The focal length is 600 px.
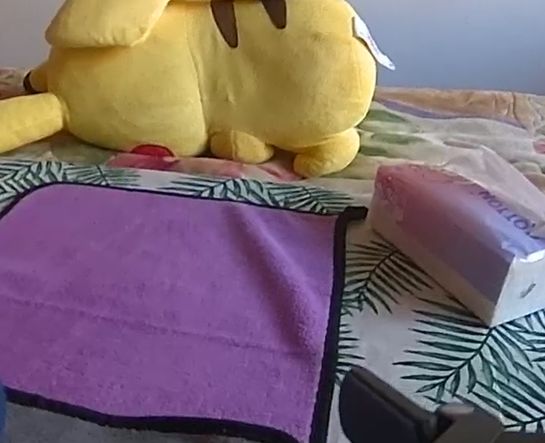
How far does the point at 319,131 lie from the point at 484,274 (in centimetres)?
29.0

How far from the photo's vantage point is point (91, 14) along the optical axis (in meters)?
0.561

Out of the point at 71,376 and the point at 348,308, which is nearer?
the point at 71,376

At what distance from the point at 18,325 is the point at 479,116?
2.240ft

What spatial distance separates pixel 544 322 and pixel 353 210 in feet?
0.591

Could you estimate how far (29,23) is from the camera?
62.54 inches

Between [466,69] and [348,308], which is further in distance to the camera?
[466,69]

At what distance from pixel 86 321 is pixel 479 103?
2.235ft

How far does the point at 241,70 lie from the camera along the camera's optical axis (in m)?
0.599

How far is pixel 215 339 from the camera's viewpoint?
1.072 ft

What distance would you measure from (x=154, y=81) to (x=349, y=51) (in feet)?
0.655

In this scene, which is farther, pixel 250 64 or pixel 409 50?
pixel 409 50

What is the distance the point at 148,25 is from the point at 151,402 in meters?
0.422

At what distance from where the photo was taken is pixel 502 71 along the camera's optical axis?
1469 mm

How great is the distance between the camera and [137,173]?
532 mm

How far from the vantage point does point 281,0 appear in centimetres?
60.0

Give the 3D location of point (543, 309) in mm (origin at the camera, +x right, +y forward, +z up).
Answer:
(191, 386, -59)

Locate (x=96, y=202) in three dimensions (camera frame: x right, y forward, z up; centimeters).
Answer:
(-14.1, 47.1, 1.5)

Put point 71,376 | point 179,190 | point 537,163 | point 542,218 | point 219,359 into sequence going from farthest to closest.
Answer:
point 537,163
point 179,190
point 542,218
point 219,359
point 71,376

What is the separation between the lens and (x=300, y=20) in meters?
0.588

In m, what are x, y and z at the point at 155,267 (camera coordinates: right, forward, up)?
(-0.076, 0.387, -0.030)

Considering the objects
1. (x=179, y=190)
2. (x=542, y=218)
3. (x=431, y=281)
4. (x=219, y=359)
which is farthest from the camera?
(x=179, y=190)

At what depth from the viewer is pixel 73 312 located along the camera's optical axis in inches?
13.19
